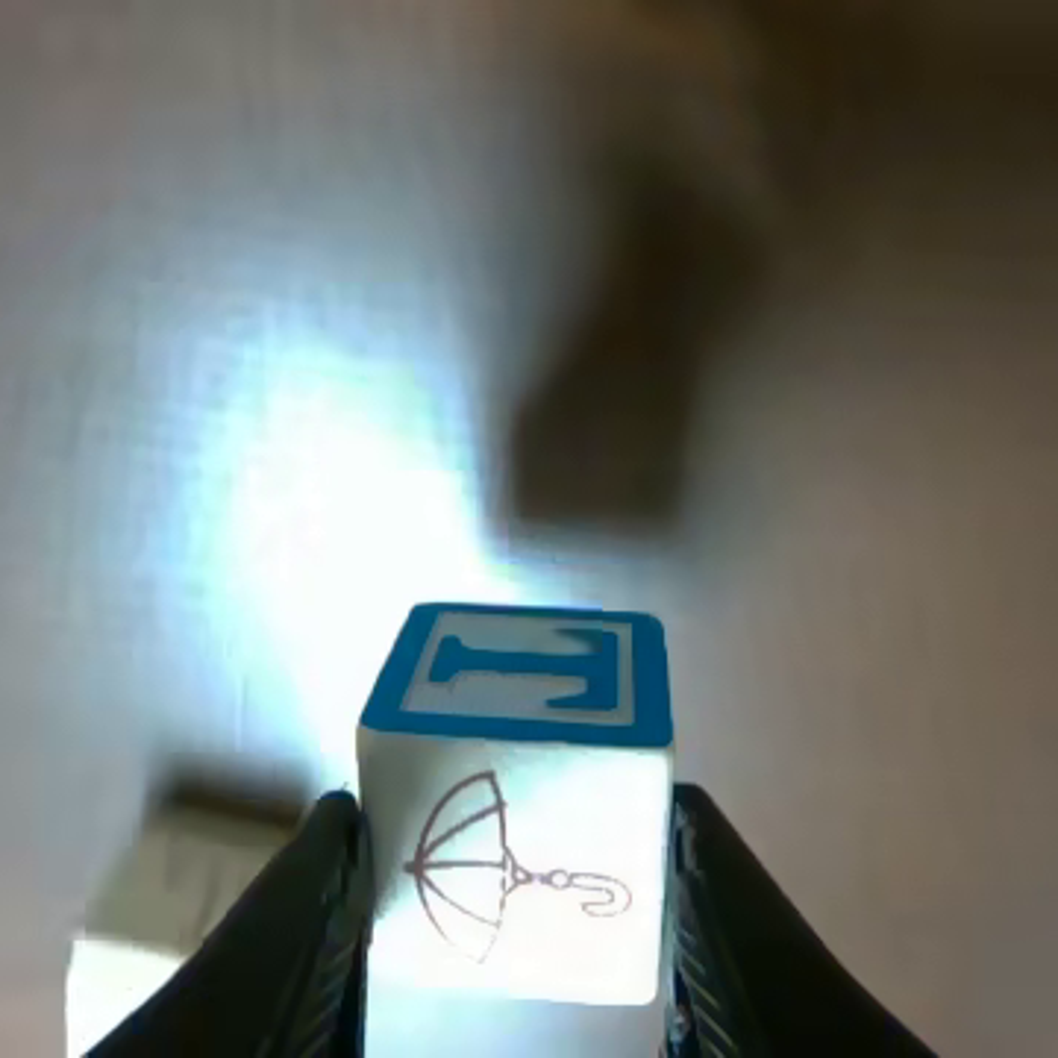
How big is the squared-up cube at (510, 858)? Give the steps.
Real span ≈ 3.8 cm
Endpoints: (505, 993), (522, 609)
Span in the image = √((522 - 505)² + (993 - 609)²) = 384 px
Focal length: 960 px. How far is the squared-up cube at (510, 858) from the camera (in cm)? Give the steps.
Distance from the camera = focal length × real span / span in the image = 960 × 3.8 / 384 = 9.5 cm
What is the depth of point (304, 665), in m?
0.156
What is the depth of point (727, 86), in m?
0.111
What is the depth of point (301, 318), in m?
0.128
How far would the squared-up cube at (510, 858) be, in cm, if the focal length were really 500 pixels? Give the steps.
Distance from the camera = focal length × real span / span in the image = 500 × 3.8 / 384 = 4.9 cm
